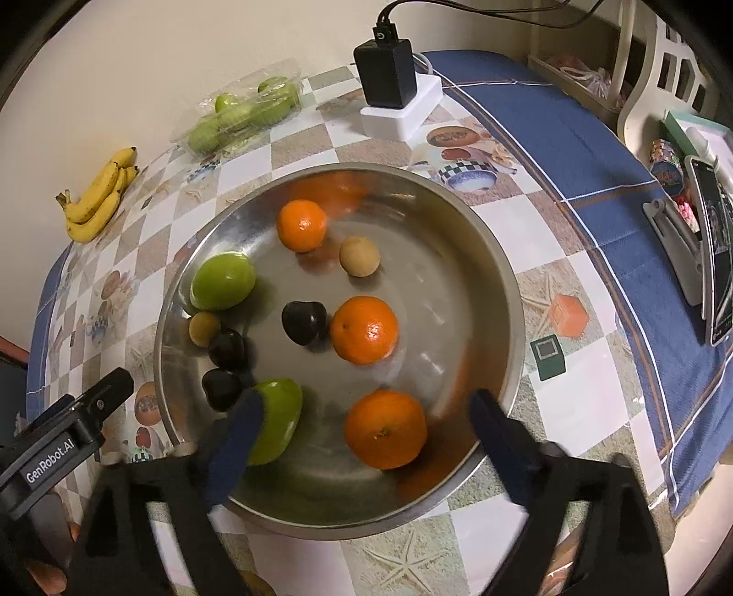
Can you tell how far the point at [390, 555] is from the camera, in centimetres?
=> From the viewpoint of this photo, the point at [390, 555] is 11.6 cm away.
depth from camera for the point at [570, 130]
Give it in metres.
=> The point at [570, 130] lies at roughly 0.200 m from the camera.
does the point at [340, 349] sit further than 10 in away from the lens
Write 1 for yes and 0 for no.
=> 0
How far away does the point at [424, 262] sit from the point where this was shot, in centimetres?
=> The estimated depth of the point at [424, 262] from the camera is 17.3 cm.
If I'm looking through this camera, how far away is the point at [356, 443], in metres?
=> In this image, the depth of the point at [356, 443] is roughly 0.120 m.
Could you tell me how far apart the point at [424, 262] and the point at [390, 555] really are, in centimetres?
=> distance from the point at [424, 262] to the point at [390, 555] is roughly 18.0 cm
